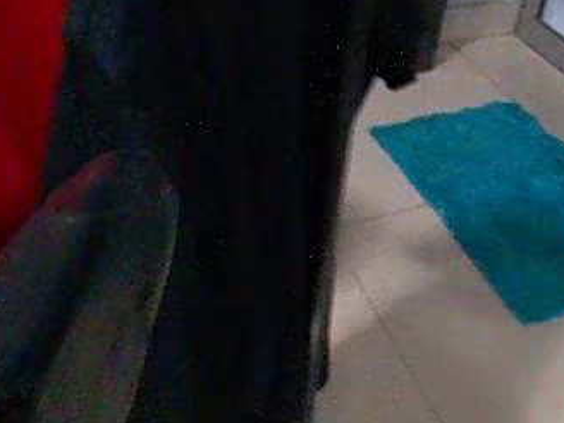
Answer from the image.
At what distance from the camera does pixel (552, 141) appear, in millimetres?

About 1284 millimetres.

How much farther away does pixel (434, 329) sit than pixel (112, 179), in millimetres?

About 917 millimetres.

Tell me how much more distant pixel (81, 183) is than pixel (42, 384). Give it in millimetres.

About 23 millimetres.

How far does pixel (370, 403) lie from the point of view of this shot, in millimetres?

About 937 millimetres.

How far would I have to move to get from pixel (434, 329) to pixel (42, 384) in a straight line, in millimetres?

About 982 millimetres.

please estimate depth for pixel (117, 177)
Give it in millimetres.

About 88 millimetres.

Tell me the distance between pixel (370, 403) and pixel (117, 177). Give it in millimetres.

About 896 millimetres.

